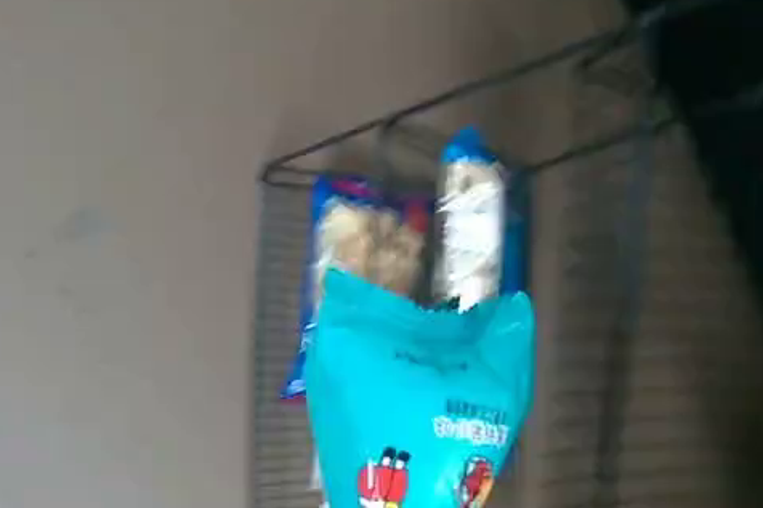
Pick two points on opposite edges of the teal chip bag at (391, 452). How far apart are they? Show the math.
Actual span ~ 3.9 cm
Edges: (316, 443), (500, 466)
Span in pixels = sqrt((500 - 316)**2 + (466 - 443)**2) = 185 px
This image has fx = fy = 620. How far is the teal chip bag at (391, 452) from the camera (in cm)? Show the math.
Depth = focal length * actual span / span in pixels = 620 * 3.9 / 185 = 13.1 cm
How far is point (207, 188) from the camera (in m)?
0.531
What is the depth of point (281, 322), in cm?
56.1
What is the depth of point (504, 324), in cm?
15.0
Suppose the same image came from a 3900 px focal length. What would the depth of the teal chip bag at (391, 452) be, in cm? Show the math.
Depth = focal length * actual span / span in pixels = 3900 * 3.9 / 185 = 82.2 cm
